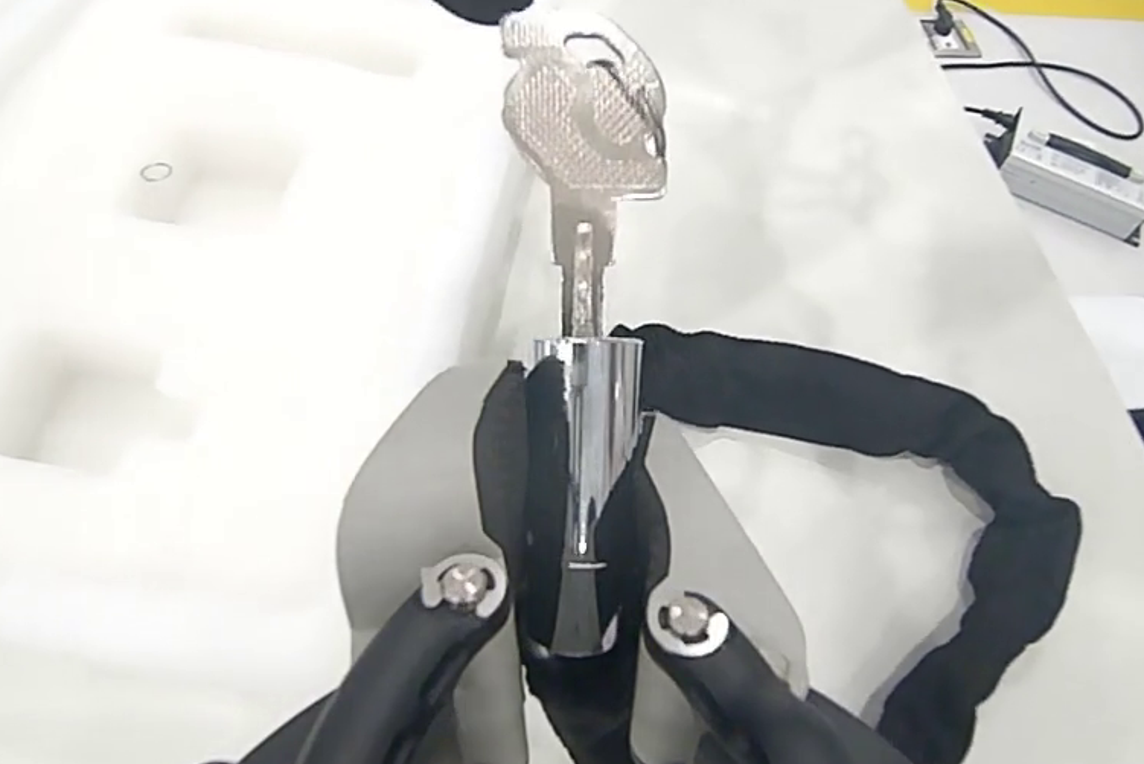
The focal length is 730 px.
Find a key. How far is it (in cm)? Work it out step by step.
Position in the image: (585, 93)
Edge pixels: (582, 15), (588, 338)
Apparent size = sqrt((588 - 582)^2 + (338 - 15)^2) = 323 px
True size: about 4.7 cm
Distance = focal length * true size / apparent size = 730 * 4.7 / 323 = 10.6 cm
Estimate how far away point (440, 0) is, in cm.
12.8
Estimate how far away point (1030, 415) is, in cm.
28.4
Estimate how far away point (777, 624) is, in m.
0.088
